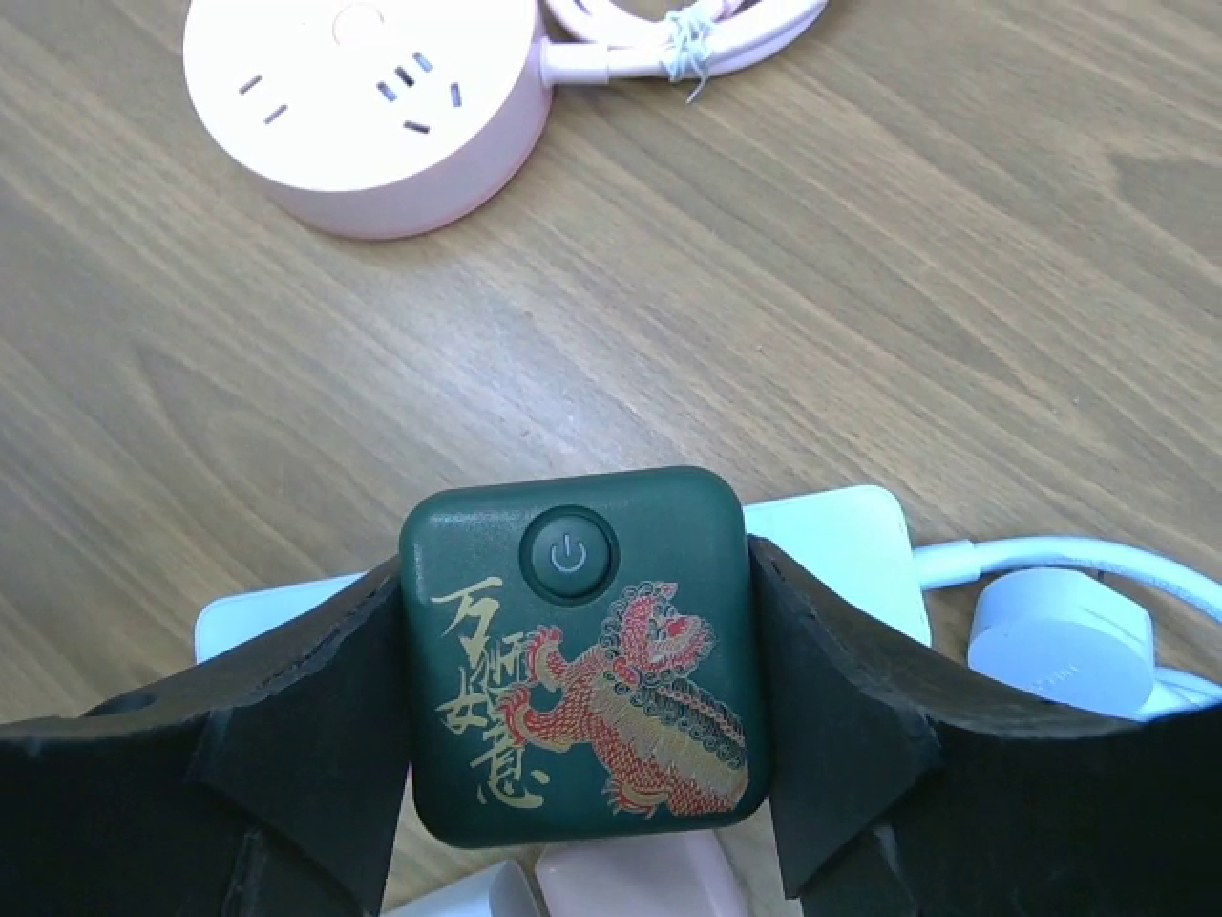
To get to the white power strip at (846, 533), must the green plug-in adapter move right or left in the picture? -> Right
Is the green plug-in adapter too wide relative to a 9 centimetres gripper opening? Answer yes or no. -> No
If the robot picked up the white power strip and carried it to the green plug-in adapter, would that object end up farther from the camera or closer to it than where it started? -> Closer
